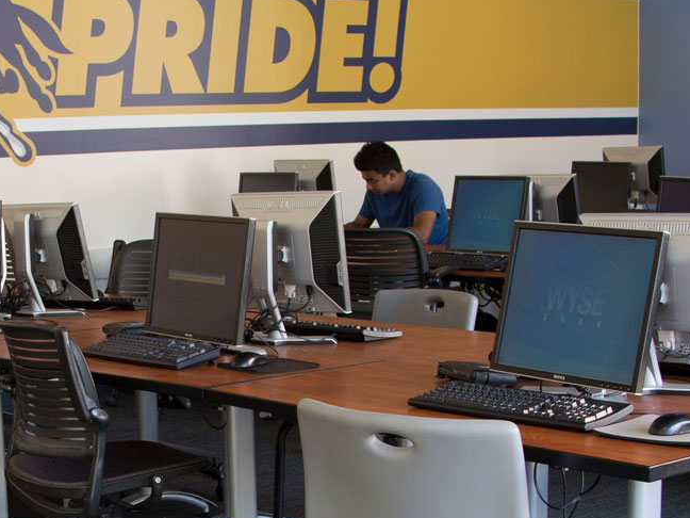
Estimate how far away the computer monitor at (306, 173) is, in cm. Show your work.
Edges: (274, 169), (333, 169)
True span: about 34.8 cm
Span in the image = 333 - 274 = 59 px
Focal length: about 1300 px
Depth = focal length * true span / span in the image = 1300 * 34.8 / 59 = 766.8 cm
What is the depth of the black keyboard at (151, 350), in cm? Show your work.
Edges: (97, 342), (214, 360)
True span: about 33.4 cm
Span in the image = sqrt((214 - 97)^2 + (360 - 342)^2) = 118 px
Depth = focal length * true span / span in the image = 1300 * 33.4 / 118 = 368.0 cm
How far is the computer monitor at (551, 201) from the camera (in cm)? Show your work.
Edges: (554, 173), (554, 222)
True span: about 27.0 cm
Span in the image = 222 - 173 = 49 px
Depth = focal length * true span / span in the image = 1300 * 27.0 / 49 = 716.3 cm
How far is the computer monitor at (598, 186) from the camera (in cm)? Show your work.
Edges: (572, 171), (632, 171)
True span: about 35.3 cm
Span in the image = 632 - 572 = 60 px
Depth = focal length * true span / span in the image = 1300 * 35.3 / 60 = 764.8 cm
